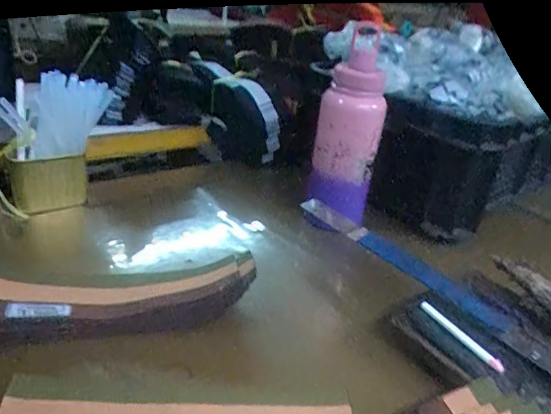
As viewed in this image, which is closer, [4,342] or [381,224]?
[4,342]

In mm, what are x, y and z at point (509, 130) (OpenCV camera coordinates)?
(352, -115, 716)

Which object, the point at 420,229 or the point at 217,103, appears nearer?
the point at 420,229

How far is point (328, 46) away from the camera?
2.649ft

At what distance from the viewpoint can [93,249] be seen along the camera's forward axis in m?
0.772

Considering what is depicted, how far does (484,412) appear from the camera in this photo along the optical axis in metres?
0.381

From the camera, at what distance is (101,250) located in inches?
30.69

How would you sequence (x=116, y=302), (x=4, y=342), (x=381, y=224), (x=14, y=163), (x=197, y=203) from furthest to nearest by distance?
1. (x=197, y=203)
2. (x=381, y=224)
3. (x=14, y=163)
4. (x=116, y=302)
5. (x=4, y=342)

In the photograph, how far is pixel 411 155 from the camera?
2.316ft

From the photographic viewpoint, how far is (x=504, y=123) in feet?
2.337

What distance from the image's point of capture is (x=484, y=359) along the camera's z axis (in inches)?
17.73

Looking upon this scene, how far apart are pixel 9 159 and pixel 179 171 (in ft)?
1.059

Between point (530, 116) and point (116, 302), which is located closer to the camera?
point (116, 302)

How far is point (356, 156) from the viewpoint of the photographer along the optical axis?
666 mm

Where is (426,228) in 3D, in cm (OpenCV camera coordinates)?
(23.8, 3.4, 74.7)

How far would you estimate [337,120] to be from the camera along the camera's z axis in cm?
64.8

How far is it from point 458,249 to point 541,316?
289mm

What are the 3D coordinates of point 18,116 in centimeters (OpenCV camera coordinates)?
(-35.0, -12.3, 64.8)

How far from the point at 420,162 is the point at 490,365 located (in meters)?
0.345

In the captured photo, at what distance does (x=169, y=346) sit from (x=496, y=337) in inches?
12.72

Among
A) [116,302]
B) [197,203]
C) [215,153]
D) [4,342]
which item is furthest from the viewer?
[215,153]

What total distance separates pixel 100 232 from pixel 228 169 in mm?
326

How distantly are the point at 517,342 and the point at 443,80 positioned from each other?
0.379 meters
